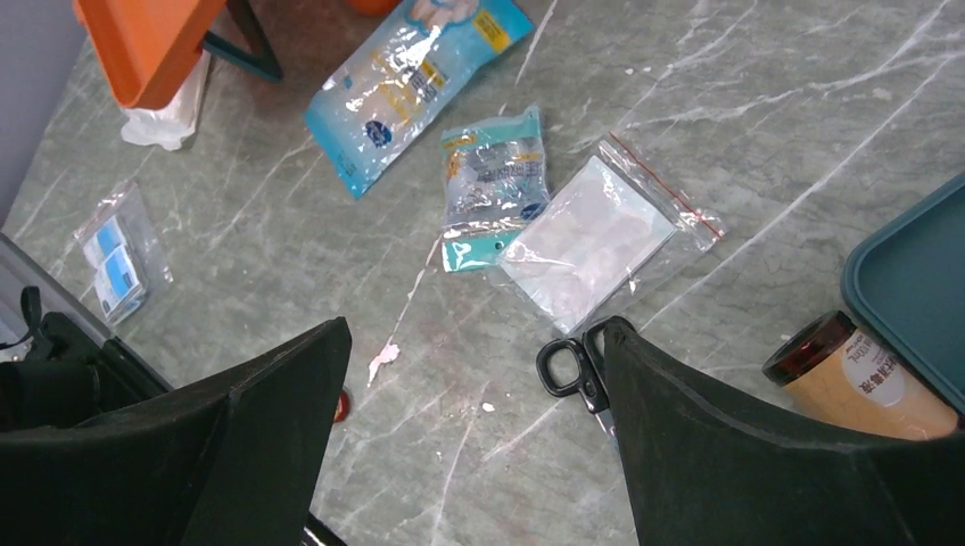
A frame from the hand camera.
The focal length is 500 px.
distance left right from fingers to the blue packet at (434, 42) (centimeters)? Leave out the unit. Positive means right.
-3.6
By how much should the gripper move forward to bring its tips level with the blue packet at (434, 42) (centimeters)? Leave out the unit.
26.8
